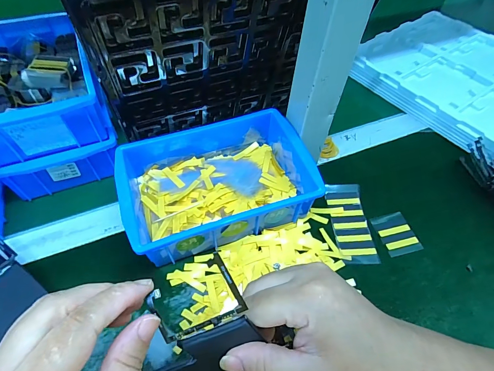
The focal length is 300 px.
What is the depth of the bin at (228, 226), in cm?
34.5
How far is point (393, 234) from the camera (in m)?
0.350
